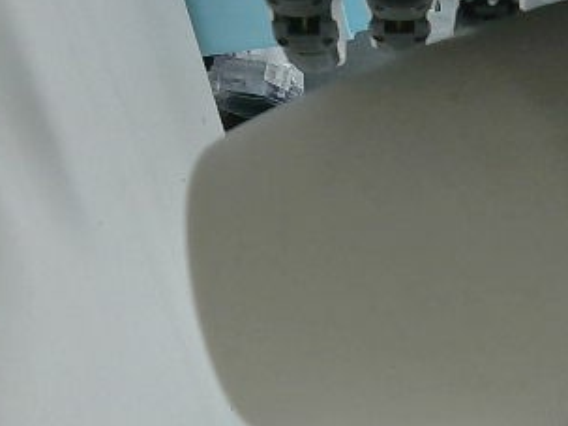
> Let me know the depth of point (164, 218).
41.4 centimetres
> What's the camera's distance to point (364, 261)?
11.4 centimetres
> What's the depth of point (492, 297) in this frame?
10.5 centimetres
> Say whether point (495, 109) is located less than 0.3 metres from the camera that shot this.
yep
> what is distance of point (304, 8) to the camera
16.5 centimetres
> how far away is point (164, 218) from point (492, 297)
31.9 centimetres
